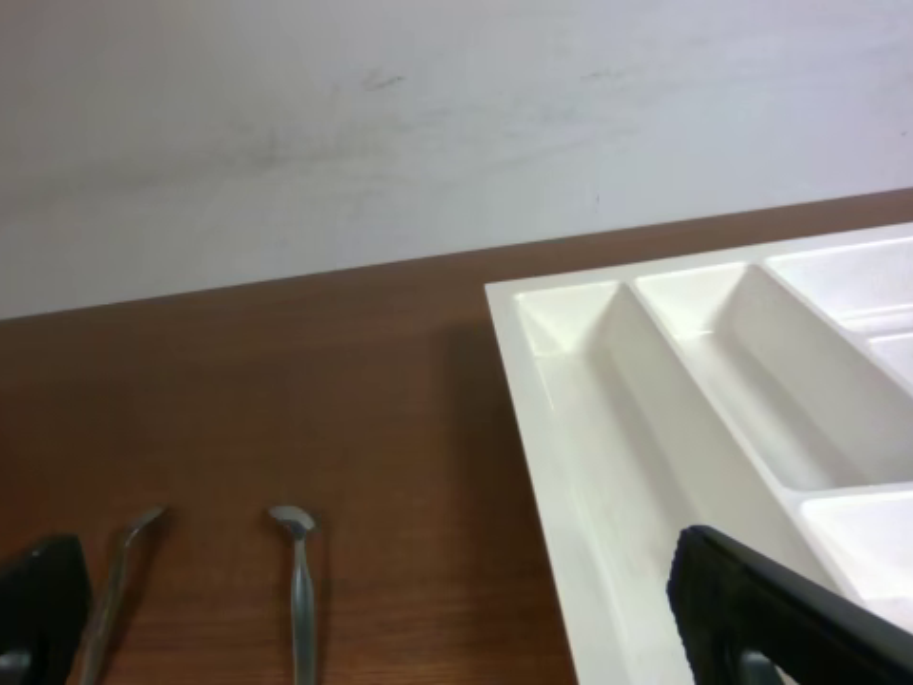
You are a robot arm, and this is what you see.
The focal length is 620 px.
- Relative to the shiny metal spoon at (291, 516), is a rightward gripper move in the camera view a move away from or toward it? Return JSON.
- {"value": "away from"}
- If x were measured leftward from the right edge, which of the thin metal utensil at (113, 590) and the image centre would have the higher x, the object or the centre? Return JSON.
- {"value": "the object"}
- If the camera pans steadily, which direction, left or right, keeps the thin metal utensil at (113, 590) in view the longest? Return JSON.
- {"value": "left"}
